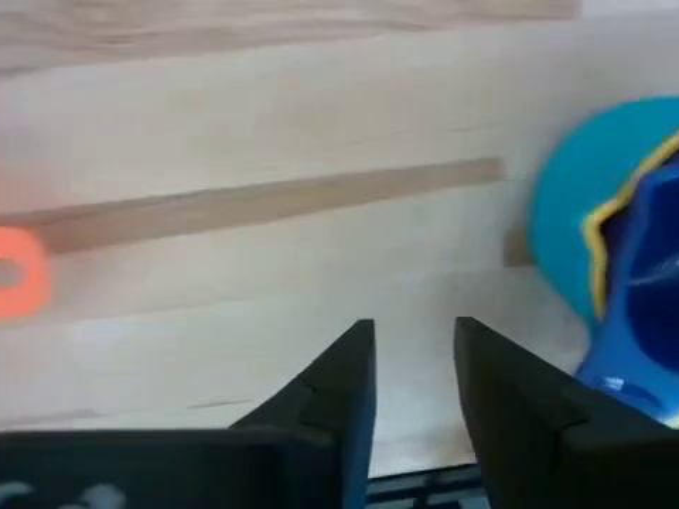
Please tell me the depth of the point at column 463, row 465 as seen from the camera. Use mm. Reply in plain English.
The point at column 463, row 465 appears at a camera distance of 216 mm.

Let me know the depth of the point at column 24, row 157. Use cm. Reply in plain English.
The depth of the point at column 24, row 157 is 15.8 cm.

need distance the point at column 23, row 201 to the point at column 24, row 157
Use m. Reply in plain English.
The real-world distance between the point at column 23, row 201 and the point at column 24, row 157 is approximately 0.015 m.

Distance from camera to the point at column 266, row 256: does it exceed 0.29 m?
No

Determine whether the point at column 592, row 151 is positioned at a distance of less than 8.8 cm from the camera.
No

